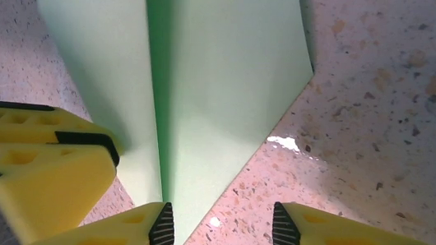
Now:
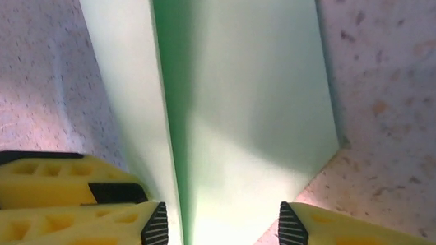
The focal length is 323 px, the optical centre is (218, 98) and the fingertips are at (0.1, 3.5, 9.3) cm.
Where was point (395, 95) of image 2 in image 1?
[351, 13]
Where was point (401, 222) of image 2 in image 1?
[358, 140]
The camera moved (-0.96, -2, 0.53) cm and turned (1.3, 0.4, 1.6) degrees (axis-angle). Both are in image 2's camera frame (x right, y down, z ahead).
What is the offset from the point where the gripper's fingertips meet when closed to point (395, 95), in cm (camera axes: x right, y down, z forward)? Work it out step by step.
Same point in image 1: (351, 13)
Lens distortion: small
Without the rotation = (351, 13) rotated by (-1.3, -0.4, -1.6) degrees = (345, 17)
Shift in y = 17 - 95 = -78 px
Pixels from centre = 17 - 98 = -81 px
Depth = (focal length · move down - pixels from centre · move ahead) / shift = (323 · (-2) - (-81) · 0.53) / (-78) = (-646 - (-42.93)) / (-78) = -603.07 / (-78) = 7.7 cm
Right of the camera = (x - centre x) · depth / focal length = (395 - 218) · 7.7 / 323 = 4.2 cm
Down from the camera = (y - centre y) · depth / focal length = (95 - 98) · 7.7 / 323 = -0.1 cm
From the fingertips = (right, down, depth) - fingertips = (4.2, -0.1, 7.7) - (0.1, 3.5, 9.3) = (4.1, -3.6, -1.6) cm
Is that point where the fingertips would close? no
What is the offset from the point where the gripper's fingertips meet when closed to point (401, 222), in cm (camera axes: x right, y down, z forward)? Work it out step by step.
Same point in image 1: (358, 140)
Lens distortion: small
Without the rotation = (358, 140) rotated by (-1.3, -0.4, -1.6) degrees = (357, 143)
Shift in y = 143 - 222 = -79 px
Pixels from centre = 143 - 98 = 45 px
Depth = (focal length · move down - pixels from centre · move ahead) / shift = (323 · (-2) - 45 · 0.53) / (-79) = (-646 - 23.85) / (-79) = -669.85 / (-79) = 8.5 cm
Right of the camera = (x - centre x) · depth / focal length = (401 - 218) · 8.5 / 323 = 4.8 cm
Down from the camera = (y - centre y) · depth / focal length = (222 - 98) · 8.5 / 323 = 3.3 cm
From the fingertips = (right, down, depth) - fingertips = (4.8, 3.3, 8.5) - (0.1, 3.5, 9.3) = (4.7, -0.2, -0.8) cm
Is that point where the fingertips would close? maybe
